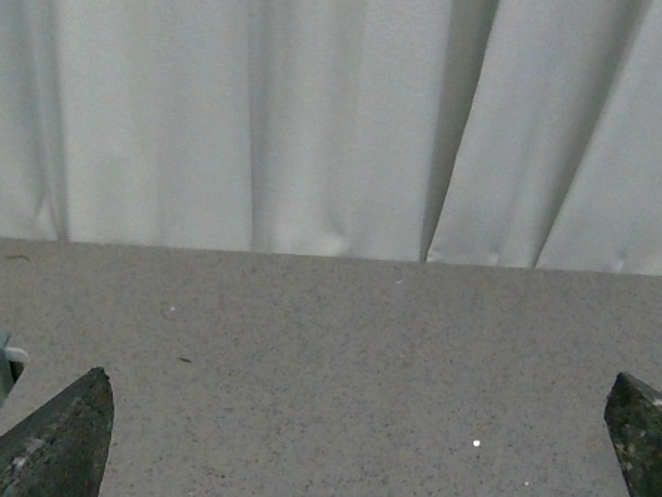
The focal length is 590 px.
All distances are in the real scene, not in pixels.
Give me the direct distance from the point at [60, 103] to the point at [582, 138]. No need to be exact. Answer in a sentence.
Measured in 3D, the distance from the point at [60, 103] to the point at [582, 138] is 527 mm.
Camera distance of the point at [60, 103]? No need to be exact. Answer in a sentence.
The point at [60, 103] appears at a camera distance of 581 mm.
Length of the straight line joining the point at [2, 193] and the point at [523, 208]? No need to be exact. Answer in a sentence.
The point at [523, 208] lies at a distance from the point at [2, 193] of about 569 mm.
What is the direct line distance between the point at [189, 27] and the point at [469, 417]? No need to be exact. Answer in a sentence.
The estimated distance from the point at [469, 417] to the point at [189, 27] is 418 mm.
